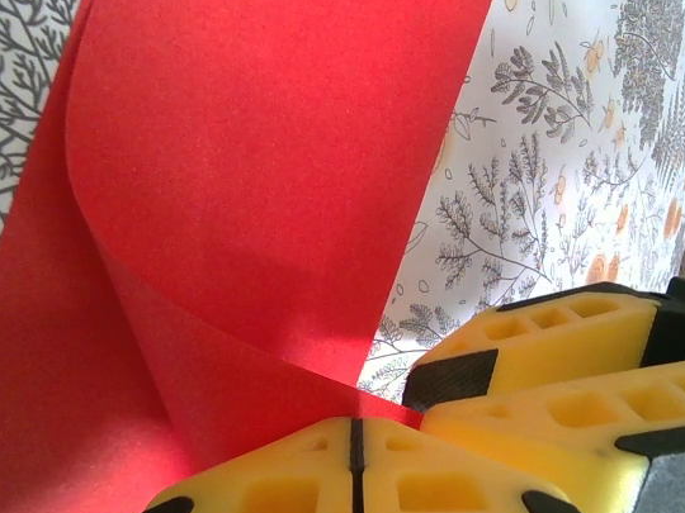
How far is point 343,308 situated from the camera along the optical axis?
0.130 metres

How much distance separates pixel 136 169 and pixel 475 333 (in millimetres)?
88

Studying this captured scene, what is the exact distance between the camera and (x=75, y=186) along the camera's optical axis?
77 millimetres

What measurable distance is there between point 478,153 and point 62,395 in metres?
0.141

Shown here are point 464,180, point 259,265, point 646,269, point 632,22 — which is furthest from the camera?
point 646,269

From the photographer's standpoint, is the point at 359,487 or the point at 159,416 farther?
the point at 159,416

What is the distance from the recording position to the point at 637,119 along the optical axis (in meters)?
0.308

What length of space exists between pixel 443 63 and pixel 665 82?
28.6cm

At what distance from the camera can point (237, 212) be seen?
0.327 ft

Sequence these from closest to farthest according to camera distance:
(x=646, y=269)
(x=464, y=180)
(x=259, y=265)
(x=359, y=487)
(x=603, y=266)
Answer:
(x=359, y=487) → (x=259, y=265) → (x=464, y=180) → (x=603, y=266) → (x=646, y=269)

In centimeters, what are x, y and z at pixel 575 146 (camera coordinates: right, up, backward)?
(11.3, 5.3, -23.7)

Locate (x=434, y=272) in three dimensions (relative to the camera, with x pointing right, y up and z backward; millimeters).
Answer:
(31, -5, -164)

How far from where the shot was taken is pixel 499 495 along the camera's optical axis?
2.43 inches

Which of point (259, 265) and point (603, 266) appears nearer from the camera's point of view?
point (259, 265)

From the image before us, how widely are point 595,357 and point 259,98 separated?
98mm

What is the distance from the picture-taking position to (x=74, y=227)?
3.06 inches

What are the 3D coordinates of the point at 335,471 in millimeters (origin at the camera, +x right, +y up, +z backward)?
(-1, -30, -69)

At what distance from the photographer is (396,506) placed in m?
0.061

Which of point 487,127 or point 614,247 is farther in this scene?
point 614,247

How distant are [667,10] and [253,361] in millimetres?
359

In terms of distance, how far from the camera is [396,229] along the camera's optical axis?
0.465 ft

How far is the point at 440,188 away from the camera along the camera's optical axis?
0.512 ft

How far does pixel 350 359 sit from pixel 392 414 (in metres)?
0.040
